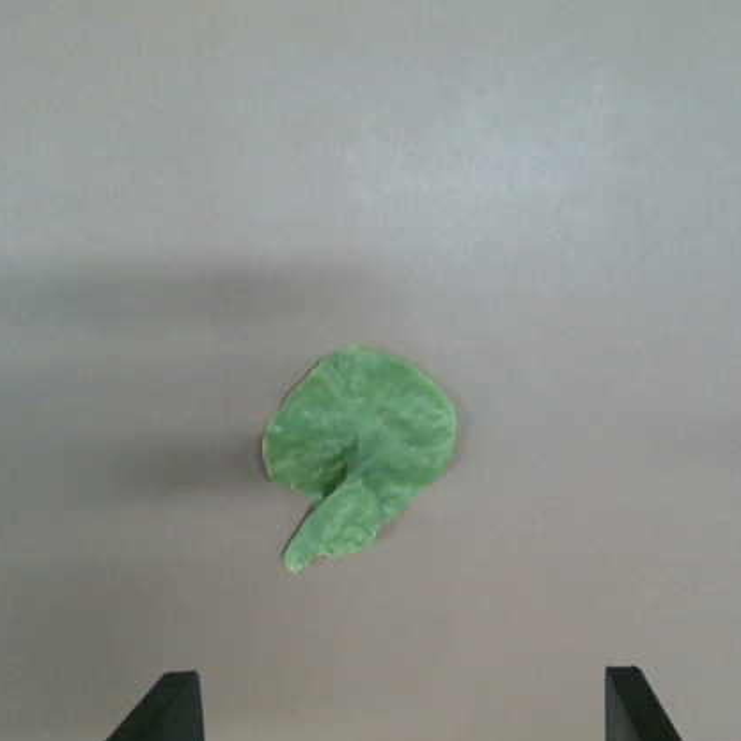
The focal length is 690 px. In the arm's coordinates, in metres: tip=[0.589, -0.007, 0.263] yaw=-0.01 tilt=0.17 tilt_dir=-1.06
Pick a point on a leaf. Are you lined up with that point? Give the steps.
Leaf: pixel (362, 435)
Where the gripper would land: (390, 414)
Error right in the image ≈ -0.018 m
Error up in the image ≈ -0.012 m
Image right, in the arm's axes = (cos(yaw), sin(yaw)) = (cos(-0.01), sin(-0.01)) = (1.000, -0.010)
Image up, in the arm's axes = (-sin(yaw), cos(yaw)) = (0.010, 1.000)
Move = error right * image right + error up * image up = -0.018 * (1.000, -0.010) + (-0.012) * (0.010, 1.000) = (-0.018, -0.012) m
Goal = tip + move = (0.589, -0.007) + (-0.018, -0.012) = (0.571, -0.019) m
Length of the move = sqrt((-0.018)^2 + (-0.012)^2) = 0.022 m
Lined up (within 0.02 m)? 0.022 >= 0.02, so no
